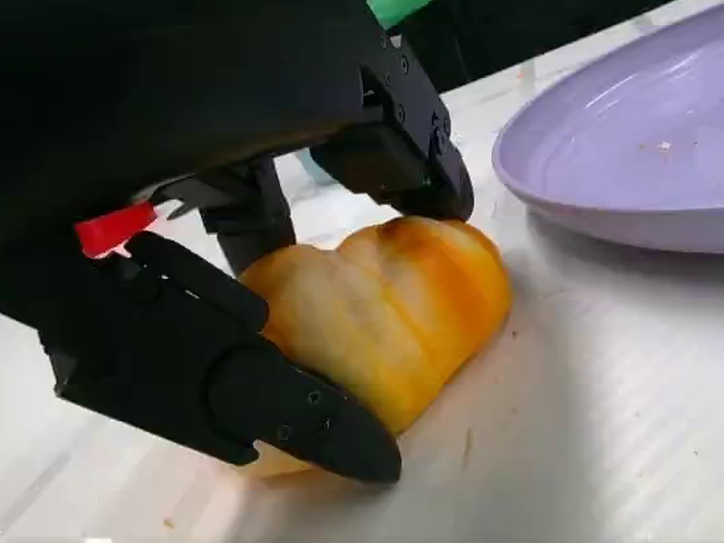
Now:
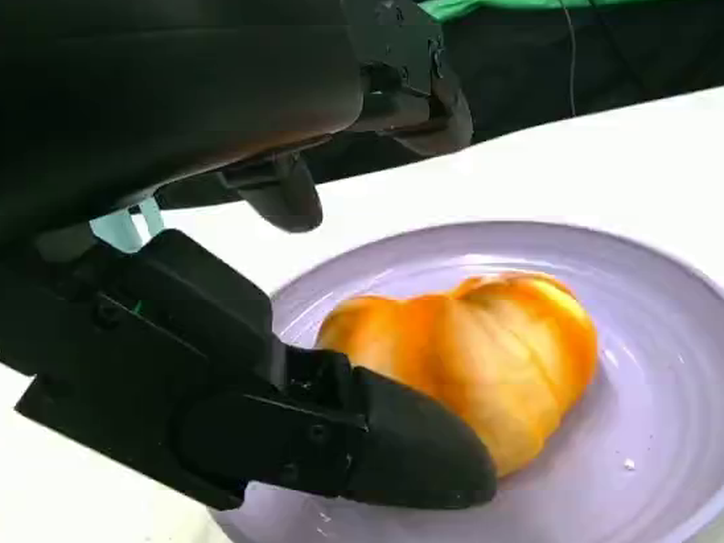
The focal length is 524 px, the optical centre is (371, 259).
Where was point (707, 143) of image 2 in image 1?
out of view
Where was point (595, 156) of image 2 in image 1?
out of view
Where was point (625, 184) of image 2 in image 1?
out of view
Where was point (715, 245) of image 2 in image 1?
out of view
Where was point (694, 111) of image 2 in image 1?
out of view
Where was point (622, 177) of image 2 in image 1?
out of view
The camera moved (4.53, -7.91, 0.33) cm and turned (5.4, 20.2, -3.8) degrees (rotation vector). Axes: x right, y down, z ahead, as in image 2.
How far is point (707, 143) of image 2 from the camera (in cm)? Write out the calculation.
In image 1: out of view, so can't triangulate
Depth ≈ 36.4 cm
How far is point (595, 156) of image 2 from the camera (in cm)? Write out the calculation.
In image 1: out of view, so can't triangulate
Depth ≈ 39.0 cm
